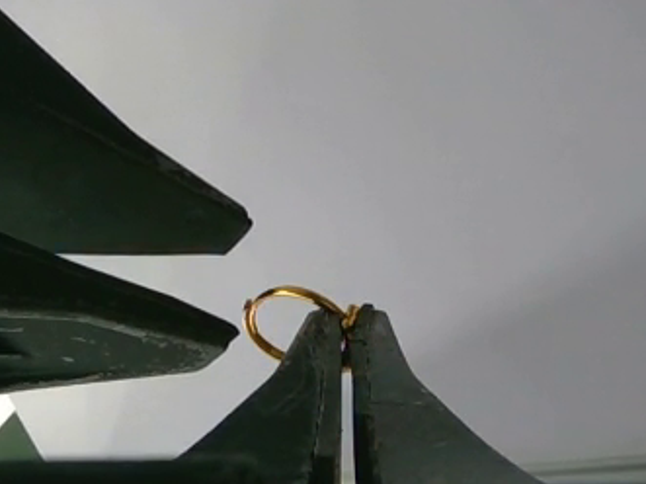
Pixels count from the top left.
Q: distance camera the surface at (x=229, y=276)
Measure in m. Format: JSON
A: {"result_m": 0.771}
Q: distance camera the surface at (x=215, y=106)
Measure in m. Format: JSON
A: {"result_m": 0.681}
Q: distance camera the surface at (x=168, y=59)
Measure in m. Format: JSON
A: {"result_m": 0.670}
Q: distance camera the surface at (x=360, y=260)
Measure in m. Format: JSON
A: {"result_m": 0.722}
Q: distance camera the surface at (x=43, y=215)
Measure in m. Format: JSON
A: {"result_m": 0.163}
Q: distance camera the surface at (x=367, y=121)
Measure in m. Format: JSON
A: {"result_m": 0.651}
